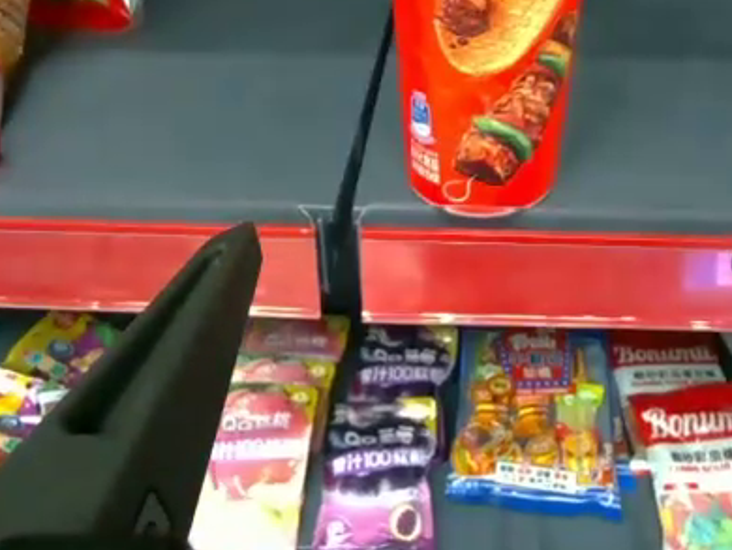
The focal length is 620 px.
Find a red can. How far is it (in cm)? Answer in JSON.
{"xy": [494, 59], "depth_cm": 20.4}
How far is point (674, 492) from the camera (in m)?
0.570
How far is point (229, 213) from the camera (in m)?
0.258
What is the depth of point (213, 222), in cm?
25.8
